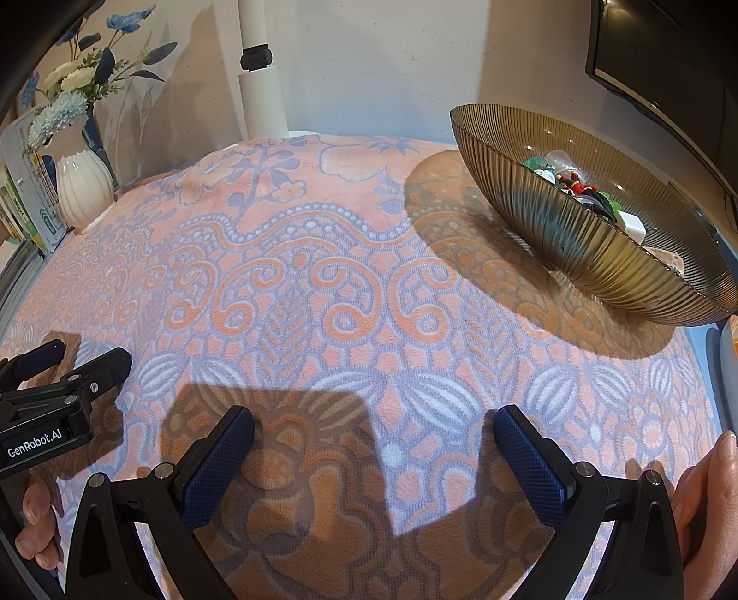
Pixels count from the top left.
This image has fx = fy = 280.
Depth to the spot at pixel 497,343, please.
Depth: 124 millimeters.
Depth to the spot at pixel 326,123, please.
Depth: 308 millimeters.
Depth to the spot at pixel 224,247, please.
Depth: 169 millimeters.
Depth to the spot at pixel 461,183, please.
Depth: 212 millimeters.
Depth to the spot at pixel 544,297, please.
Depth: 139 millimeters.
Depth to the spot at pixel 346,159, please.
Depth: 232 millimeters.
